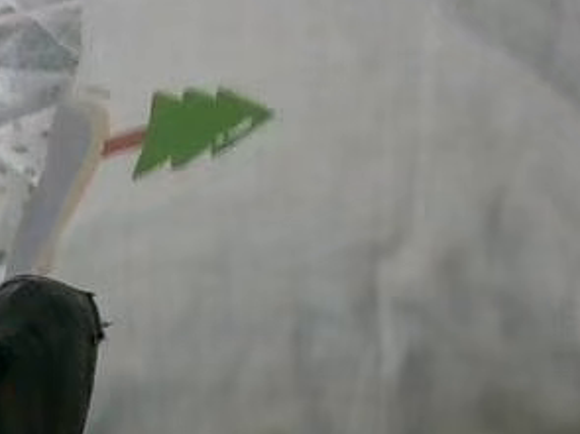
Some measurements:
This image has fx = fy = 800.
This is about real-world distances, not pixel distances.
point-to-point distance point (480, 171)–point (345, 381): 0.077m
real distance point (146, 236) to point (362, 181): 0.070m
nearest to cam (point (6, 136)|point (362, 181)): point (362, 181)
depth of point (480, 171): 0.247m
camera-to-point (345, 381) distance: 0.233m
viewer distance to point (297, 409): 0.234m
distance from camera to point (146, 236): 0.251m
